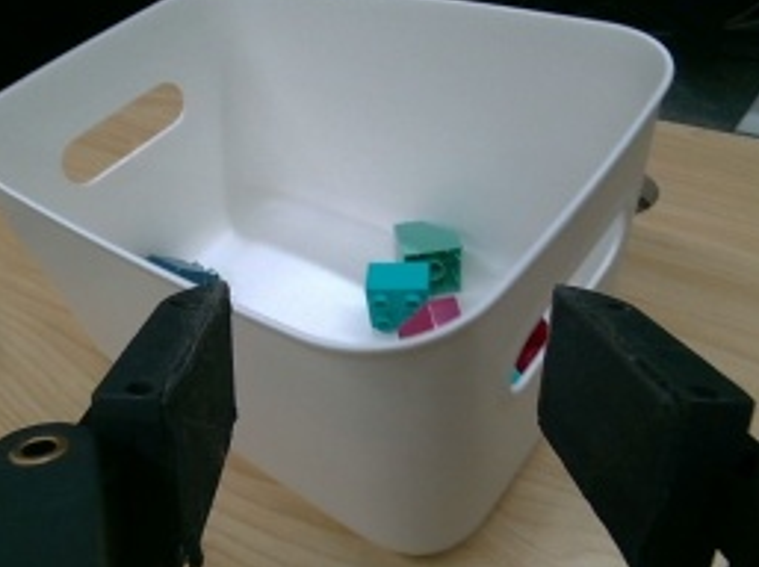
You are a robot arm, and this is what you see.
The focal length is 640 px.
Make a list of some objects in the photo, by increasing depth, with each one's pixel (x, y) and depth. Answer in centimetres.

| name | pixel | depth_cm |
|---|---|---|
| teal cube | [394, 290] | 32.0 |
| teal cube | [435, 246] | 33.4 |
| blue object | [187, 270] | 36.6 |

